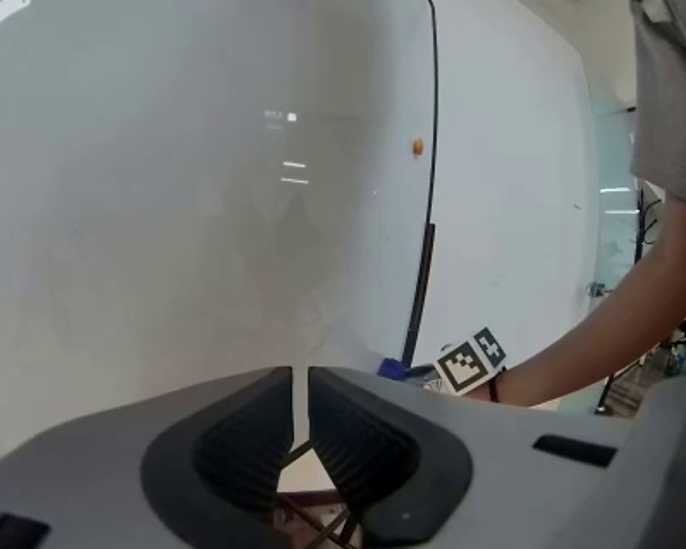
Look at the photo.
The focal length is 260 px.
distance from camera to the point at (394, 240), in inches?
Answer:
Approximately 15.9 in
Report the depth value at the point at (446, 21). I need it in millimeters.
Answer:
Approximately 714 mm
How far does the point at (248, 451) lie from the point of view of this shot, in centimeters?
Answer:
Approximately 7.7 cm
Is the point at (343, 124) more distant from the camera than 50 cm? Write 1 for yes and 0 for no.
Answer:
0
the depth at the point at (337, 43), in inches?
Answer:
Approximately 8.2 in
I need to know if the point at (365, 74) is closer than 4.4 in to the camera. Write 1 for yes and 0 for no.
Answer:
0
